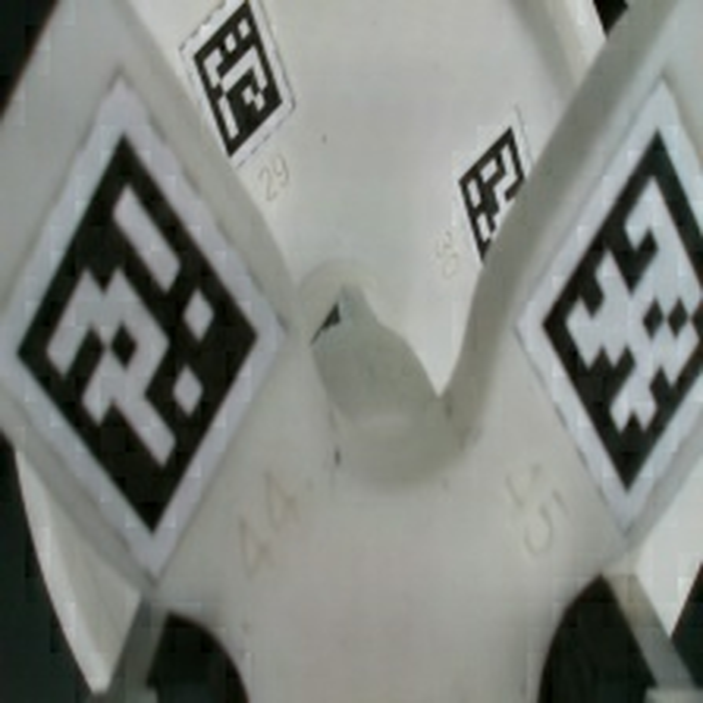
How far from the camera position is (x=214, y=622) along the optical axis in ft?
0.18

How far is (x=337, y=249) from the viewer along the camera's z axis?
14.0 cm

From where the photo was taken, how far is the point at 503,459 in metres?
0.05

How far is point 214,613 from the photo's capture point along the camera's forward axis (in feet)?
0.18

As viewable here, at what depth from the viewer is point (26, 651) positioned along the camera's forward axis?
18.1 cm

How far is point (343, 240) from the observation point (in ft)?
0.46
